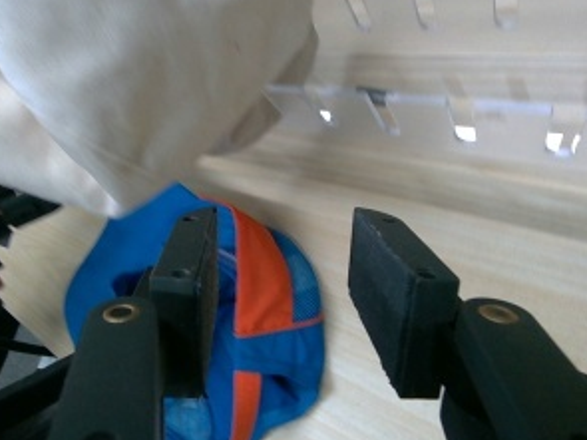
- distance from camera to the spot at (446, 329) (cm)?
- Approx. 7.5 centimetres.
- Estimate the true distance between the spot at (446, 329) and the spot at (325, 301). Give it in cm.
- Approx. 19.6 centimetres.
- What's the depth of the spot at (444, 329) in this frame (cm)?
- Approx. 7.6 centimetres.
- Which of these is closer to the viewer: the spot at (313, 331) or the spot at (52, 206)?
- The spot at (313, 331).
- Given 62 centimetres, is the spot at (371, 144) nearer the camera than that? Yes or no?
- Yes.
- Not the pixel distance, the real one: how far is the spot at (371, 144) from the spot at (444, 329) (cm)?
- Approx. 21.7 centimetres.
